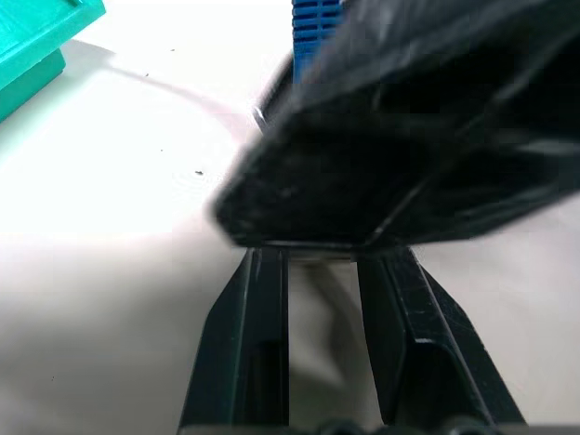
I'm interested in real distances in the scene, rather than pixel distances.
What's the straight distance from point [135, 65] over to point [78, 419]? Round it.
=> 17 centimeters
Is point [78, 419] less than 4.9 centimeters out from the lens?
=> no
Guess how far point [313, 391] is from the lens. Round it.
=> 8 centimeters
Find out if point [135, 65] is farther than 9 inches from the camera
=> no
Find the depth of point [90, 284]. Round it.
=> 10 centimeters
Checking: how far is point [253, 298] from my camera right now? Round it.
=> 7 centimeters
